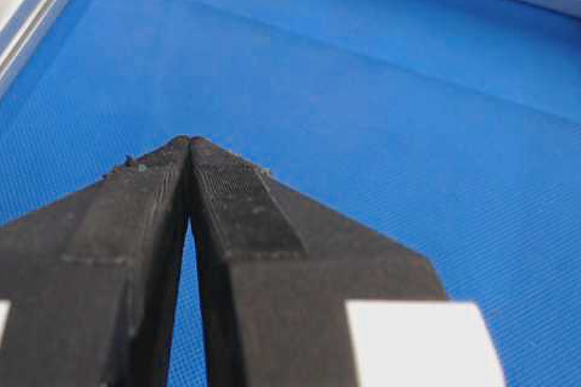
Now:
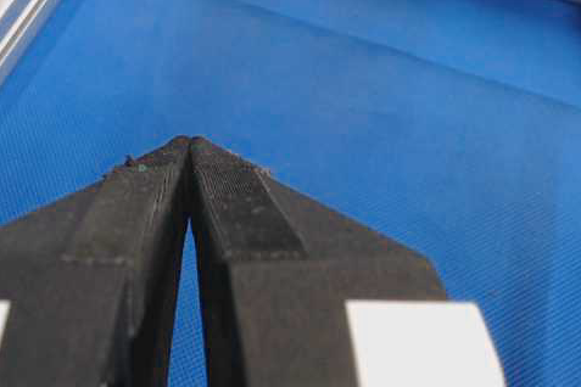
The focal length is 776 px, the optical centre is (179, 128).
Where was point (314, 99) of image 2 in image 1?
[314, 113]
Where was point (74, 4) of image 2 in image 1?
[74, 16]
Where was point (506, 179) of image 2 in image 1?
[506, 194]
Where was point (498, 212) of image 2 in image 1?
[498, 227]
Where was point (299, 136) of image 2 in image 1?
[298, 151]
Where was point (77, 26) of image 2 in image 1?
[77, 39]
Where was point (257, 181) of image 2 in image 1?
on the gripper
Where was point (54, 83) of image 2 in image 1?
[53, 96]
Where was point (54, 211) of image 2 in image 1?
on the gripper
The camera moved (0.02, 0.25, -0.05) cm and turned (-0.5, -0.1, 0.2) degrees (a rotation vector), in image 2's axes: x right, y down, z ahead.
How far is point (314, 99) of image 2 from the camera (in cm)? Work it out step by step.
Match in image 1: (314, 113)
Lens distortion: small
With the camera's turn undone = (314, 113) rotated by (0.5, 0.1, -0.2) degrees = (315, 106)
Parallax in y = 106 − 99 = 7 px, too small to triangulate
Depth by eye ≈ 27.6 cm
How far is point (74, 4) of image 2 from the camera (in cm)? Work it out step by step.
Match in image 1: (74, 16)
Lens distortion: small
With the camera's turn undone = (74, 16) rotated by (0.5, 0.1, -0.2) degrees = (75, 9)
Parallax in y = 9 − 4 = 5 px, too small to triangulate
Depth by eye ≈ 29.9 cm
